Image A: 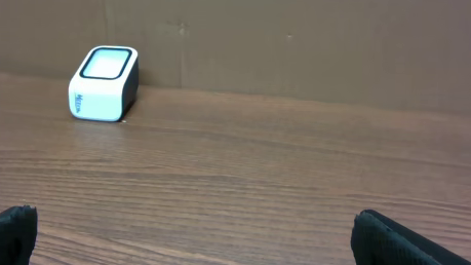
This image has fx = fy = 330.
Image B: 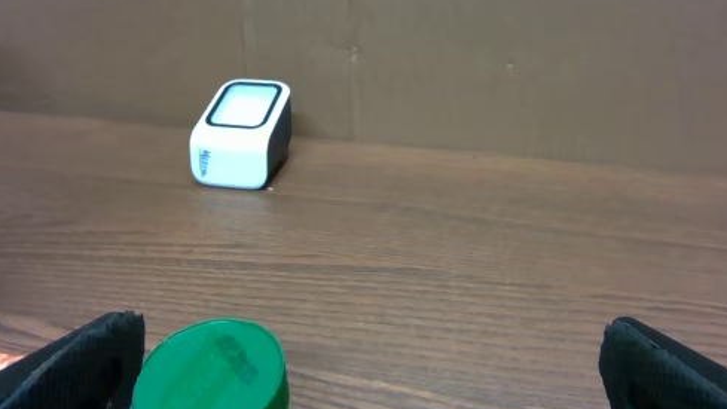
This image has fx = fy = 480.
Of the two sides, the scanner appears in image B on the left.
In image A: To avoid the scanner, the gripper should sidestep right.
